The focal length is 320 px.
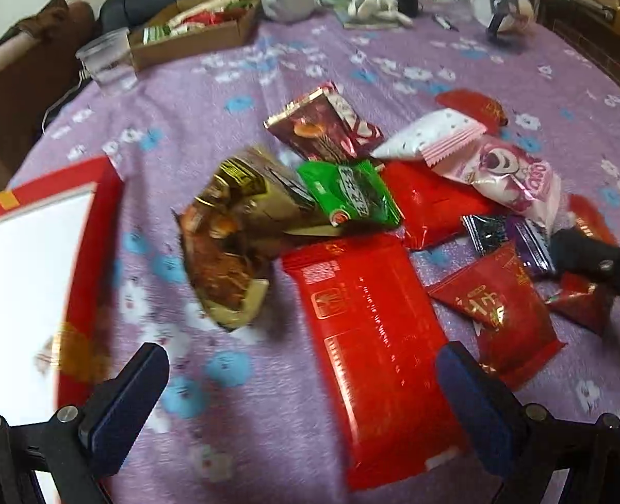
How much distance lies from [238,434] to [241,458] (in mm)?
11

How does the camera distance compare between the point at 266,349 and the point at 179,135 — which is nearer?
the point at 266,349

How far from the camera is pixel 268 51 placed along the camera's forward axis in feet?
1.021

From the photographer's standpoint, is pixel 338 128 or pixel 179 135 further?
pixel 179 135

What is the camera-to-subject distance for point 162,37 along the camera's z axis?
0.378 meters

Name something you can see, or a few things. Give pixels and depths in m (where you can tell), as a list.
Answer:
- purple flowered tablecloth [575,84]
- clear plastic cup [106,58]
- green packet [347,194]: 0.152 m
- pink-white packet [503,166]: 0.144 m
- small stand [500,11]
- long flat red packet [369,341]: 0.125 m

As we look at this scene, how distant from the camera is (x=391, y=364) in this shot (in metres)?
0.119

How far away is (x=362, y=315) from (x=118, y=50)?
0.410 meters

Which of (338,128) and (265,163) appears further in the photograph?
(338,128)

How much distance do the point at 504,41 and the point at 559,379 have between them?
46.0 cm

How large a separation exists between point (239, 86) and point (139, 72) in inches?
8.39

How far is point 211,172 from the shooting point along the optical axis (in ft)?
0.681

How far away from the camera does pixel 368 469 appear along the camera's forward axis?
104 mm

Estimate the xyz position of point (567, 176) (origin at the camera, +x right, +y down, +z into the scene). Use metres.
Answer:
(0.199, -0.058, 0.180)

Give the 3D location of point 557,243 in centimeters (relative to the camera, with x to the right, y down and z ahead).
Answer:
(12.5, -0.4, 12.5)

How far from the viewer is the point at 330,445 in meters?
0.113

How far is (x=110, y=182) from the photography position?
0.604 feet

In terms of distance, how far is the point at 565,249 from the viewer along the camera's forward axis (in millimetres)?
120
